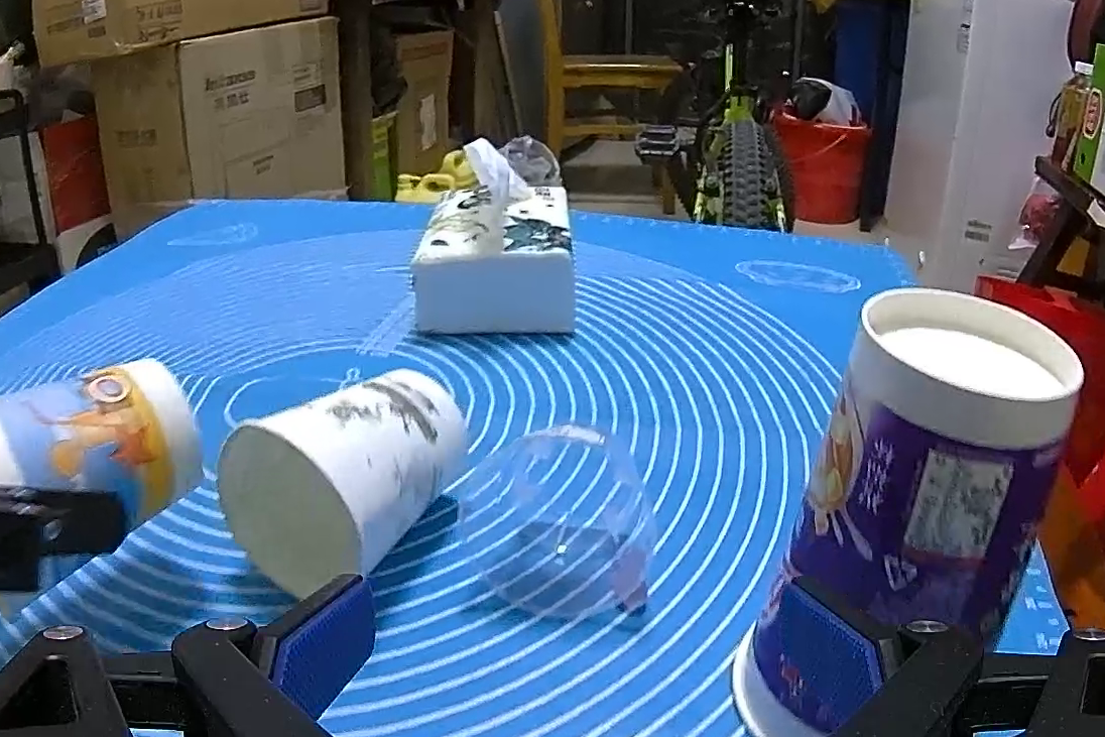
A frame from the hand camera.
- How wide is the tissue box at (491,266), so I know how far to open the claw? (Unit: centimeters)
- 8.7 cm.
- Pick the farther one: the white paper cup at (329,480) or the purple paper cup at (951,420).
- The white paper cup.
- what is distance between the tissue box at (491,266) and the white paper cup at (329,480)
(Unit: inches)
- 8.2 in.
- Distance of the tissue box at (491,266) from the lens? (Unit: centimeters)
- 39.9 cm.
